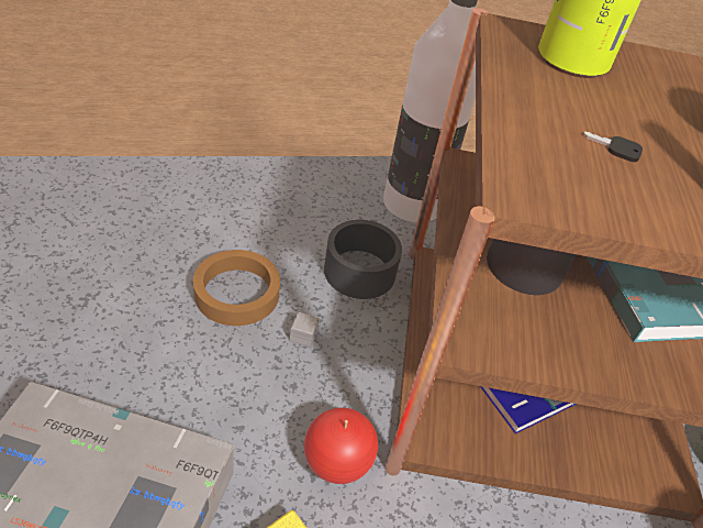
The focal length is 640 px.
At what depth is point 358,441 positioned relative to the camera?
1.908ft

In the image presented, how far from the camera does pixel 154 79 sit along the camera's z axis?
101.15 inches

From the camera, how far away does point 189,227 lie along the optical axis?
836mm

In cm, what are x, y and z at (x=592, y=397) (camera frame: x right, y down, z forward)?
(19.5, 10.8, 51.3)

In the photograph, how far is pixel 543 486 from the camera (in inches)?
24.42

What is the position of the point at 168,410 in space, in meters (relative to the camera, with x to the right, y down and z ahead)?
(-0.181, 0.146, 0.649)

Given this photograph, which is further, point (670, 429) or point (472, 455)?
point (670, 429)

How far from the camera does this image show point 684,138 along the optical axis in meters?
0.500

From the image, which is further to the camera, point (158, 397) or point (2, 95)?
point (2, 95)

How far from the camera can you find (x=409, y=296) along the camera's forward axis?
0.798 metres

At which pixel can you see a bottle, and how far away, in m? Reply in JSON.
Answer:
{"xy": [428, 109], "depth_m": 0.775}

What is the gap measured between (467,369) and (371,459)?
144mm

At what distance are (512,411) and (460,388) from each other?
0.196 ft

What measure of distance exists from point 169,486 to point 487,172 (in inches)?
14.18

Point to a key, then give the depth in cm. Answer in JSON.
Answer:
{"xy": [618, 146], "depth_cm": 47.1}

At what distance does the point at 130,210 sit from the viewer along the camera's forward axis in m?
0.843

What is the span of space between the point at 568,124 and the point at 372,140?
201.9cm

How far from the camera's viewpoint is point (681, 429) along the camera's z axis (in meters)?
0.686
